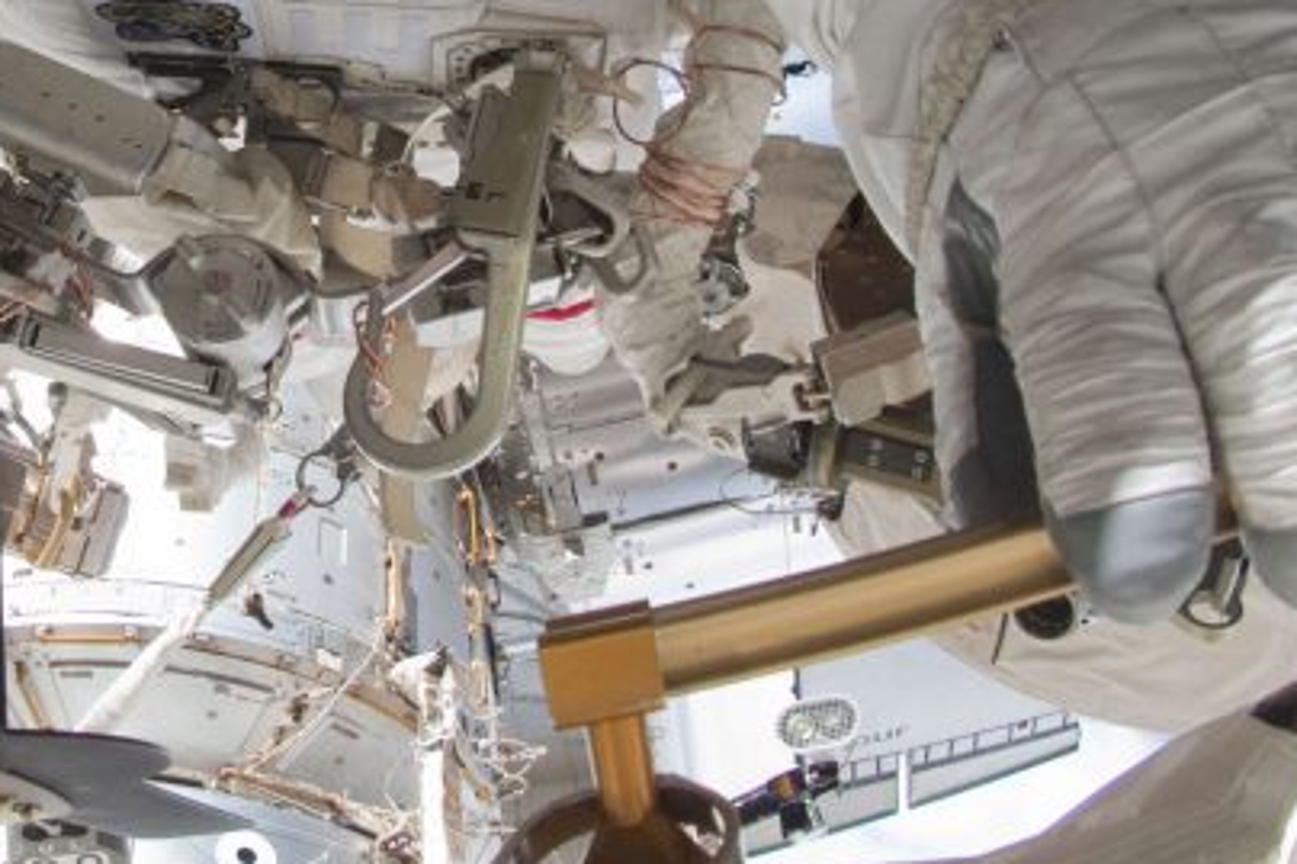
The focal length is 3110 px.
is the metal clamp at [505, 255] over 3 cm wide
Yep

Say which is more distant from the camera: the metal clamp at [505, 255] or the white eva glove at [1231, 277].
metal clamp

